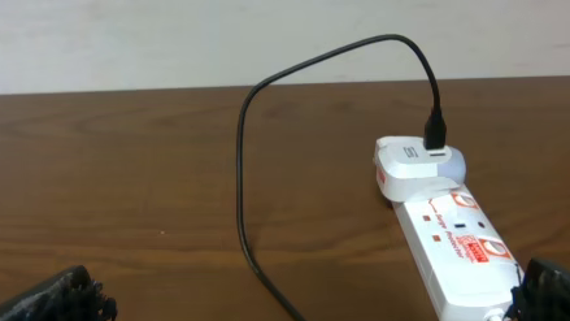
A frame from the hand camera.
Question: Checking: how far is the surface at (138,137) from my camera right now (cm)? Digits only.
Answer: 49.5

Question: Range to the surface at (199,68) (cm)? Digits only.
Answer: 60.5

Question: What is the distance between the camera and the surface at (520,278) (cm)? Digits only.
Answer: 26.8

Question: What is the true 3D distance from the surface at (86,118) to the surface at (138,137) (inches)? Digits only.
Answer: 3.9

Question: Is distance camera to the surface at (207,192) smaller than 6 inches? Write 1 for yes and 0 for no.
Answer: 0

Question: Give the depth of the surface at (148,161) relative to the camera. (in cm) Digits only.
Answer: 44.9

